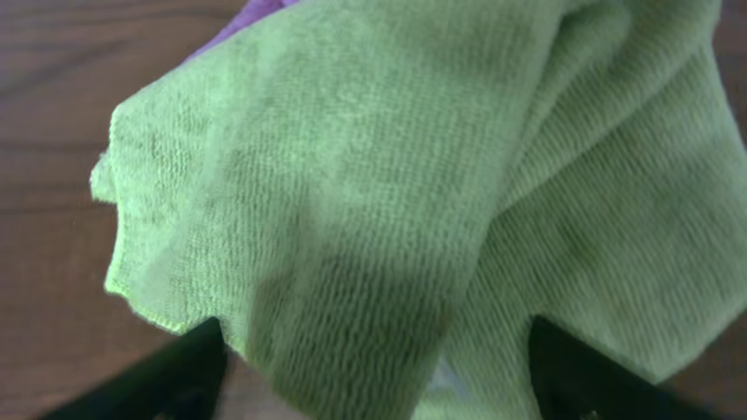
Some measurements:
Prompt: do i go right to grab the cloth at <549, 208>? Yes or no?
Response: Yes

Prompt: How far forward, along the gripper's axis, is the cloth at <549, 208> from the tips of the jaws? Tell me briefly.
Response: Close to 3 cm.

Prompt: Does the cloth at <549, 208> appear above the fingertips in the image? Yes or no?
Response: Yes.

